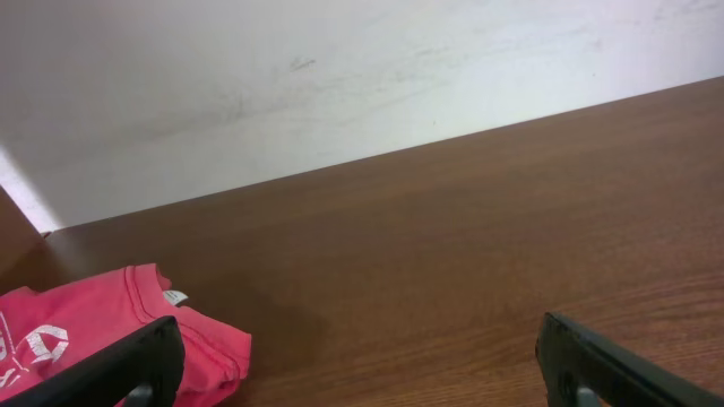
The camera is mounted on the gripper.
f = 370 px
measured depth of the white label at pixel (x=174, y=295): 0.295 m.
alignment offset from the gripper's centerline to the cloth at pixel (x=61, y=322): Left: 0.220 m and down: 0.122 m.
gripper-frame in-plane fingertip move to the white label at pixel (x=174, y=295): Left: 0.152 m and down: 0.124 m.
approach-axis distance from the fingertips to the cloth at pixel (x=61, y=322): 0.129 m.
